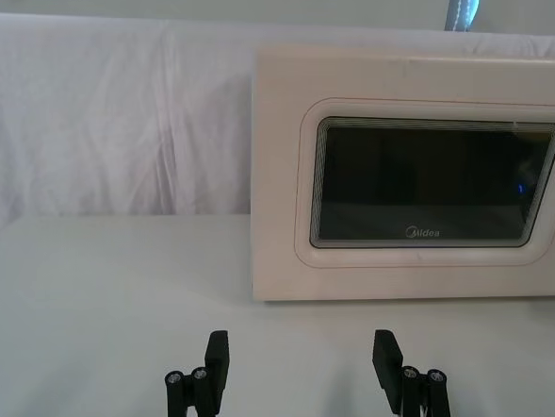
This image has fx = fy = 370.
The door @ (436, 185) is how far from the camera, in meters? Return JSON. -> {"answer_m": 0.349}
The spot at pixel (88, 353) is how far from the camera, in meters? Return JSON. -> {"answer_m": 0.336}
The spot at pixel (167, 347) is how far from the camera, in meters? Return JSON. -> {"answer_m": 0.344}
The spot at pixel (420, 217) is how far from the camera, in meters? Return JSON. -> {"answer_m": 0.361}
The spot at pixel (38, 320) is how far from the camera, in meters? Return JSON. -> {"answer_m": 0.377}
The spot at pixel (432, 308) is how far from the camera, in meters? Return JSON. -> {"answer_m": 0.394}
